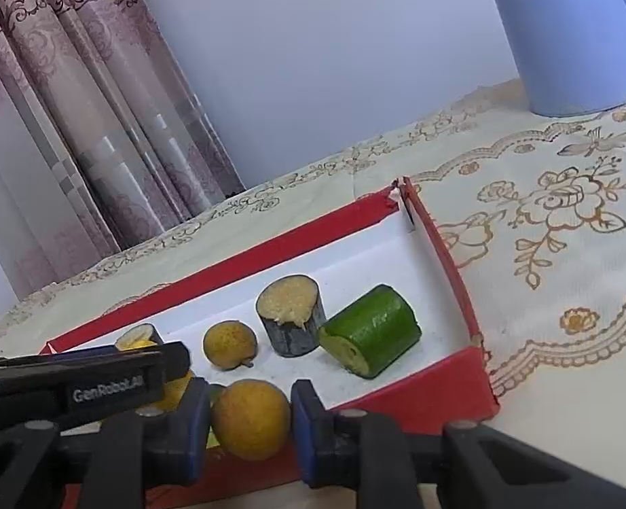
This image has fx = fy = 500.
Where along the depth axis is the round orange fruit at (249,418), counting from the camera in mm? No need to be exact. Leave out the unit.
Answer: 124
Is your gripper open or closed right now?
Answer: Closed around a round object
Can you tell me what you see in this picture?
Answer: A gripper holds a round yellow-orange object over a red and white box containing a green cut piece, dark cylinders with pale tops and other yellowish items, on a table with a flower-patterned cloth.
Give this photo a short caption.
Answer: A gripper handles a small round item beside a shallow box on a patterned tablecloth.
What's the depth of the point at (618,9) in this frame in mm? No need to be exact. Leave out the unit.
Answer: 359
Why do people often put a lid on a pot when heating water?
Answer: A lid keeps the heat in, so the water boils sooner.
Compared with the point at (388,318), is the point at (309,34) closer to the camera? Answer yes or no.
Answer: no
Find the depth of the point at (277,128). (in mm) No need to be exact. Leave out the unit.
Answer: 1310
